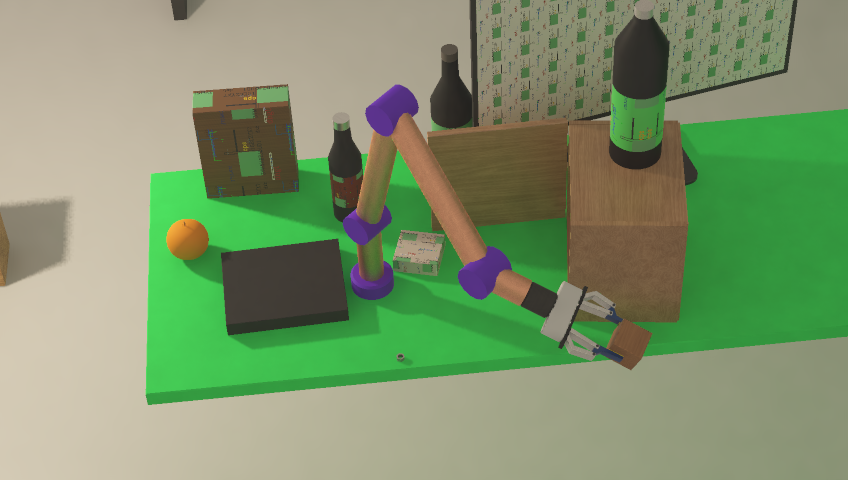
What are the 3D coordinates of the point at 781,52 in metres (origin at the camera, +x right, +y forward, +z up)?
(0.651, 3.193, 0.341)

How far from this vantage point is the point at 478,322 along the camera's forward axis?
3.02 metres

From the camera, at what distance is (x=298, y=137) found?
14.650ft

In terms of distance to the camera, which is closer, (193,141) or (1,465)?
(1,465)

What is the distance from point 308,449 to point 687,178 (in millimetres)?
1064

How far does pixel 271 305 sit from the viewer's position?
3.03 metres

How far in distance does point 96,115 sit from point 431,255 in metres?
1.73

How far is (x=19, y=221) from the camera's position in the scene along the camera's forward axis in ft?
14.08

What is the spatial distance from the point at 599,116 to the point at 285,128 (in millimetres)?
566

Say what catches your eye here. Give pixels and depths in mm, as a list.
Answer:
- bottle [344, 168]: 3108 mm

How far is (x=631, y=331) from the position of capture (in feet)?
8.77

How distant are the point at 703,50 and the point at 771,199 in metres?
0.31

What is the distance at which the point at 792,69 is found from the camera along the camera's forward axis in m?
4.58

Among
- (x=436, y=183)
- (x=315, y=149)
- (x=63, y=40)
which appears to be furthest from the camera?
(x=63, y=40)

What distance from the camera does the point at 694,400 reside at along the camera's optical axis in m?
3.82

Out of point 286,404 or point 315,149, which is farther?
point 315,149

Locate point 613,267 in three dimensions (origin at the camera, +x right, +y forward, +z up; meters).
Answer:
(0.315, 2.918, -0.046)

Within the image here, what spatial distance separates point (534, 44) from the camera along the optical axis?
9.827 ft
